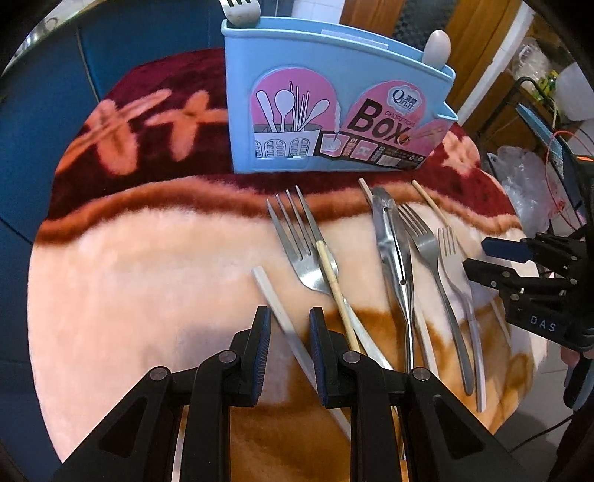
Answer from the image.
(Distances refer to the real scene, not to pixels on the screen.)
Distance of pixel [394, 374] relative to pixel [359, 299]? Answer in a sentence. Answer: They're about 6.7 cm apart.
Tell me how far into the scene pixel [294, 234] sits, measured from the camera. Answer in a sentence. Answer: It's about 14.0 cm away.
Estimate the distance between the camera and pixel [394, 374]. Answer in a sentence. Answer: I'd say 7.0 cm.
What's the spatial distance between pixel [141, 175] and pixel [209, 292]? Tell me briefly. Answer: Looks like 11.7 cm.
Identify the one closer to the camera: pixel [140, 102] or pixel [359, 299]. Answer in a sentence. Answer: Pixel [359, 299] is the nearer one.
hey which is further back, pixel [141, 175] or pixel [209, 292]
Answer in a sentence. Answer: It would be pixel [141, 175].
